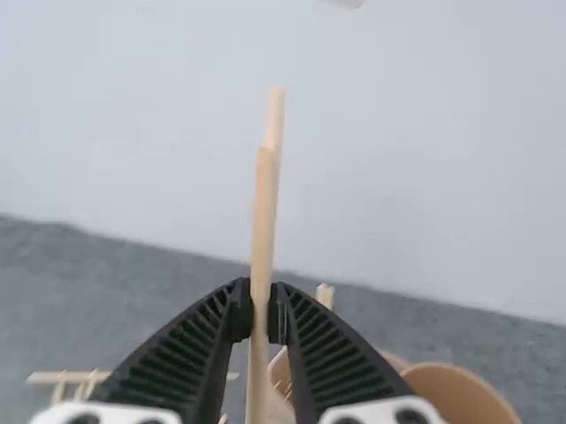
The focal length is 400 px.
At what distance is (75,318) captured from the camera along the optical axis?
434mm

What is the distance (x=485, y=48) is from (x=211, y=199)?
0.349m

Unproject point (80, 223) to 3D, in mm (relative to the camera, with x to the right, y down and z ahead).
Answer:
(-289, 16, 551)

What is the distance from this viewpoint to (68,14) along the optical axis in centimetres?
41.4

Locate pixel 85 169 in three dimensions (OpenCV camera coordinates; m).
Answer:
(-0.266, -0.056, 0.517)

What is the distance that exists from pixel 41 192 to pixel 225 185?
0.262 m

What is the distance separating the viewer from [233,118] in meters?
0.454

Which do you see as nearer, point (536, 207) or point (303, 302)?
point (303, 302)

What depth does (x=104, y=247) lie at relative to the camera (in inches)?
20.58

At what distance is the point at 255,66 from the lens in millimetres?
419

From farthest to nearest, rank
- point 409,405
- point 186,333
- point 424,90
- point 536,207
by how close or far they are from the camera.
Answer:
point 536,207 → point 424,90 → point 186,333 → point 409,405

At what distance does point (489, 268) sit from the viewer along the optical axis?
1.724 feet

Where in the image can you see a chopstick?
(263, 203)

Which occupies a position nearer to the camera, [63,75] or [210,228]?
[63,75]

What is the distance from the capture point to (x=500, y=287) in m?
0.540

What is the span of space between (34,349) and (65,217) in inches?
8.27

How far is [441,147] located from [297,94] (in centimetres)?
16.9

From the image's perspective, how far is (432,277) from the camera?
21.45 inches
